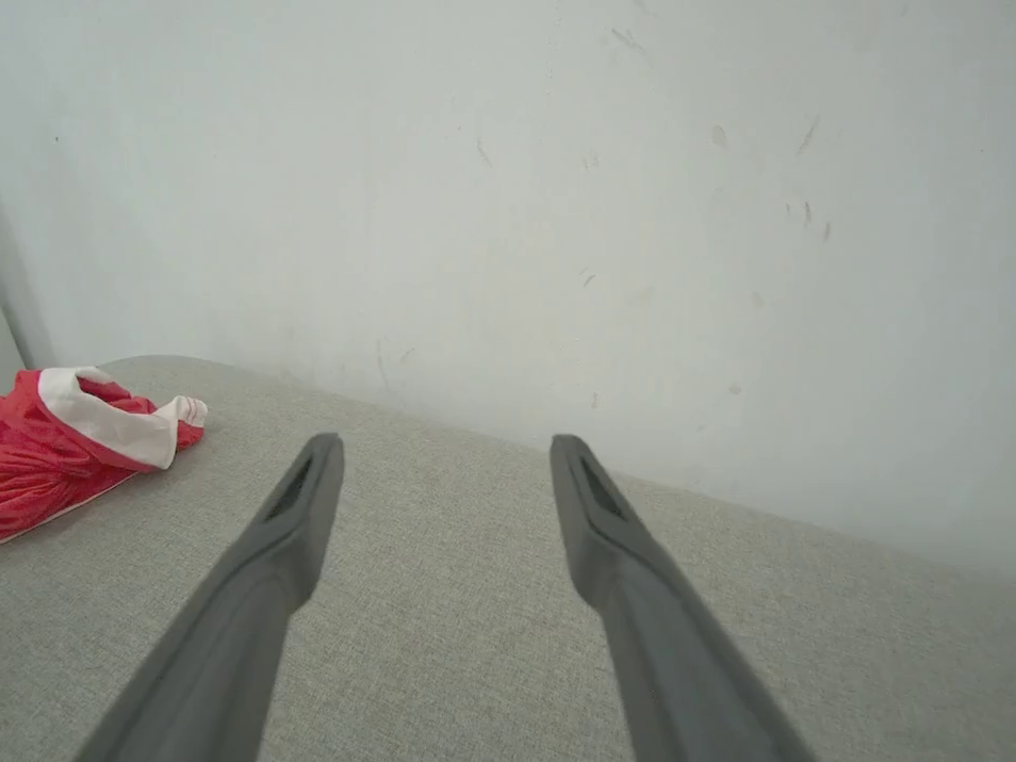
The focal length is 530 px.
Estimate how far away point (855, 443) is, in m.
0.47
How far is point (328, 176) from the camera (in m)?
0.57
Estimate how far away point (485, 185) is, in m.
0.51
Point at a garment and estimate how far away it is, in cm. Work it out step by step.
Pixel: (5, 465)
Edge pixels: (3, 396), (58, 516)
Apparent size = sqrt((58 - 3)^2 + (516 - 396)^2) = 132 px
True size: about 8.5 cm
Distance = focal length * true size / apparent size = 530 * 8.5 / 132 = 34.1 cm
